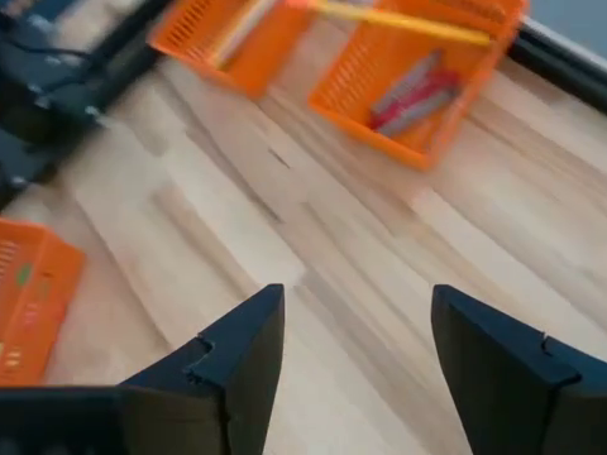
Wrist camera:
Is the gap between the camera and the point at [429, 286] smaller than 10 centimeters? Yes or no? no
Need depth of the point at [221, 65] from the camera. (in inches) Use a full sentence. From where the picture was taken, the point at [221, 65] is about 16.5 inches away.
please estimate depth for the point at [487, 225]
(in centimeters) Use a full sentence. Measured from the camera, the point at [487, 225] is 31.1 centimeters away.
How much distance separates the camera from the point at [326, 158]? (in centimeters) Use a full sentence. Seen from the camera, the point at [326, 158] lies at a depth of 37.1 centimeters.
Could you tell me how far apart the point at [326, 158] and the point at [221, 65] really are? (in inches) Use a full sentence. The actual distance between the point at [326, 158] and the point at [221, 65] is close to 6.0 inches.
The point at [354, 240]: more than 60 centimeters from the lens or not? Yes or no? no
